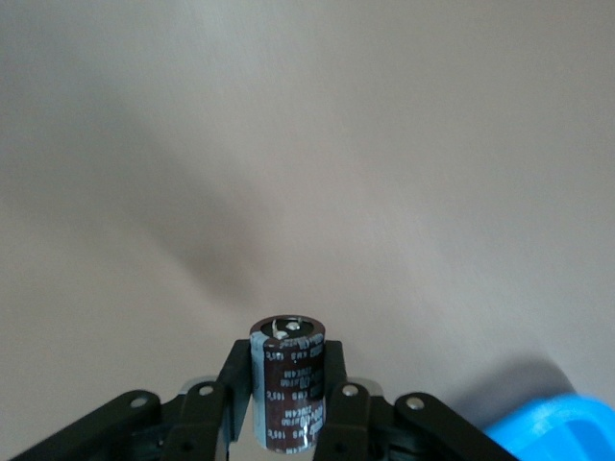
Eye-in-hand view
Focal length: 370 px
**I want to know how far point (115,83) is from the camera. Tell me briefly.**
The image puts point (115,83) at a depth of 211mm.

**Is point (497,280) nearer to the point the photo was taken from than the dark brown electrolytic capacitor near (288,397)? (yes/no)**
No.

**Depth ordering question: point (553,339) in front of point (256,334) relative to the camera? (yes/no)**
No.

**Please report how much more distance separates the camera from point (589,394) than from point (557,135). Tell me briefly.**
The range offset of point (589,394) beyond point (557,135) is 35mm.

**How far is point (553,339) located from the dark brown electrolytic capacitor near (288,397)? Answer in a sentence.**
Between point (553,339) and the dark brown electrolytic capacitor near (288,397), the distance is 215mm.

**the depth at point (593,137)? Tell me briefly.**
Point (593,137) has a depth from the camera of 232mm.

